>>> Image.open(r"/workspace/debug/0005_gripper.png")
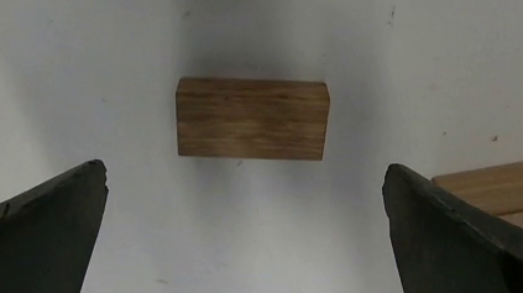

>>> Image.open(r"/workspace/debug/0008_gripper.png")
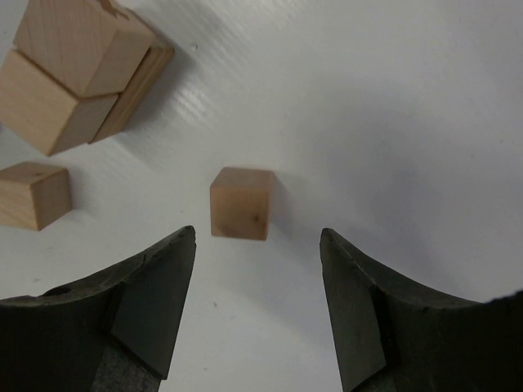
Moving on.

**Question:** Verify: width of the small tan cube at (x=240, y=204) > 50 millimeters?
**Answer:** no

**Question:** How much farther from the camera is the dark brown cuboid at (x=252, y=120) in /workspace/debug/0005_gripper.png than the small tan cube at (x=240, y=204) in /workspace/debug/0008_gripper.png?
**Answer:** 29 millimeters

